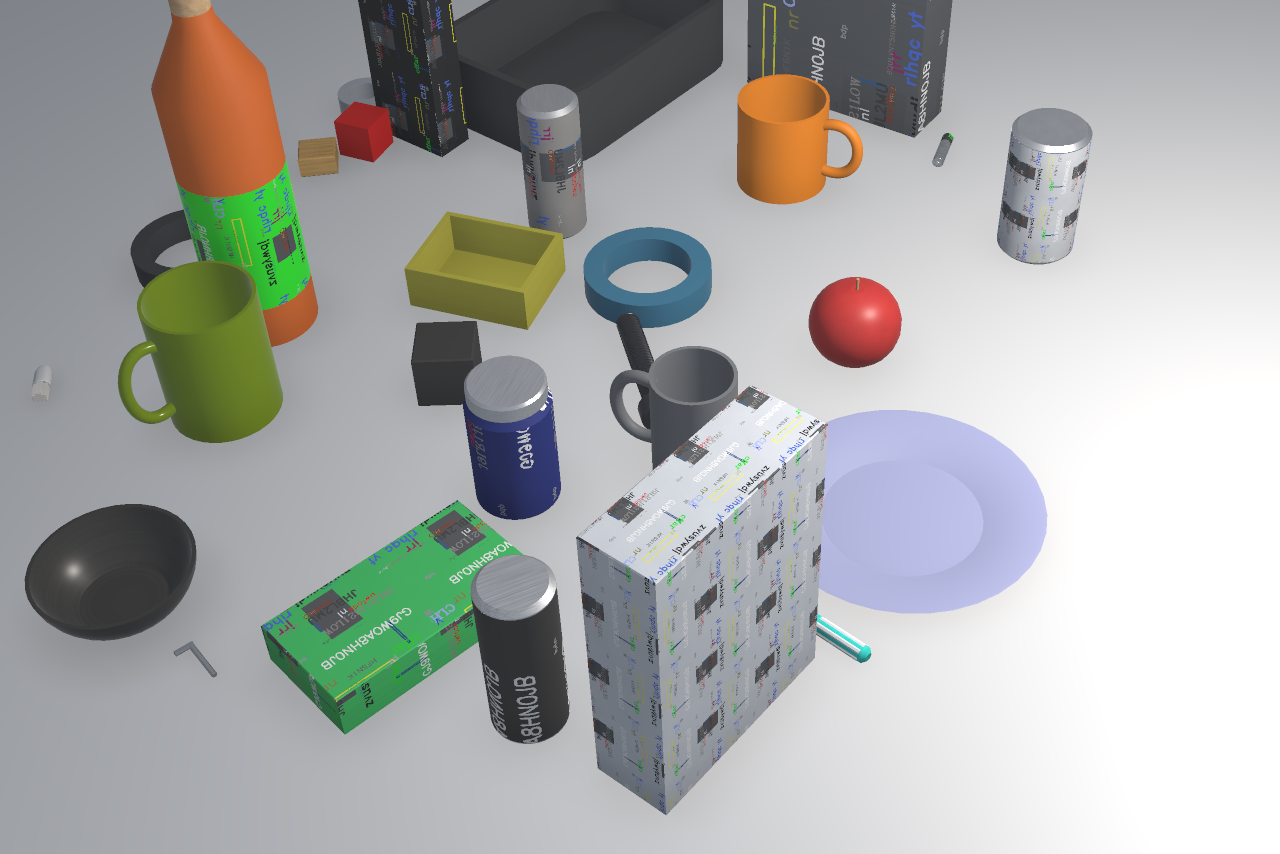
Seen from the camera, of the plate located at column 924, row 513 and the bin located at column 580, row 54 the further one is the bin.
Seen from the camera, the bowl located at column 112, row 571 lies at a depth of 1.2 m.
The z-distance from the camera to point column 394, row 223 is 1.5 m.
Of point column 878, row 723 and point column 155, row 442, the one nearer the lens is point column 878, row 723.
